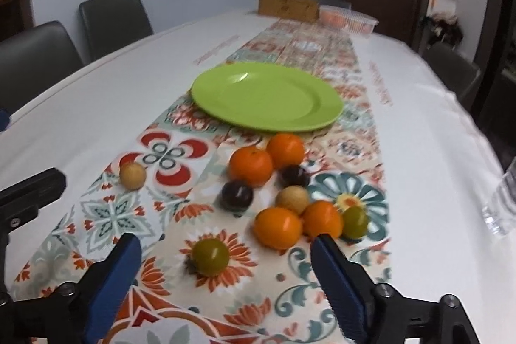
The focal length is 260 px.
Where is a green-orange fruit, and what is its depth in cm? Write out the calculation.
Pixel: (210, 256)
Endpoints: (191, 249), (227, 265)
Span in pixels = √((227 − 191)² + (265 − 249)²) = 39 px
True span ≈ 2.7 cm
Distance = focal length × true span / span in pixels = 260 × 2.7 / 39 = 18.0 cm
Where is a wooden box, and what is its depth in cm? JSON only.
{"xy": [288, 5], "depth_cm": 93.1}
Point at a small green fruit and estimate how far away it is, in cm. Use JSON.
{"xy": [355, 221], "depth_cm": 18.8}
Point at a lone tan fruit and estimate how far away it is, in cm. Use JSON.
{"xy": [132, 175], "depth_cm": 22.7}
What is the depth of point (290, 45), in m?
0.626
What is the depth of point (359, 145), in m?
0.301
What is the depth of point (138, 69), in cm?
47.9
